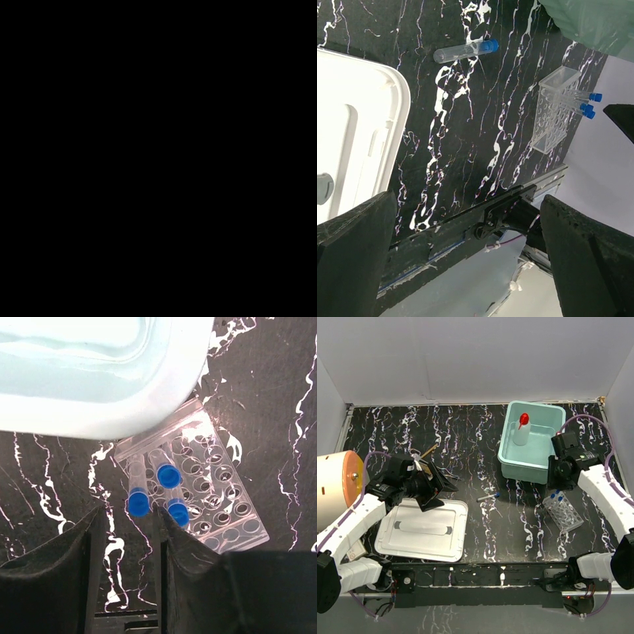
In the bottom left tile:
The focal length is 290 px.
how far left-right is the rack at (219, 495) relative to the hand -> 8.0 cm to the right
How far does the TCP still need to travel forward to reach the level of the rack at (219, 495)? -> 7.5 cm
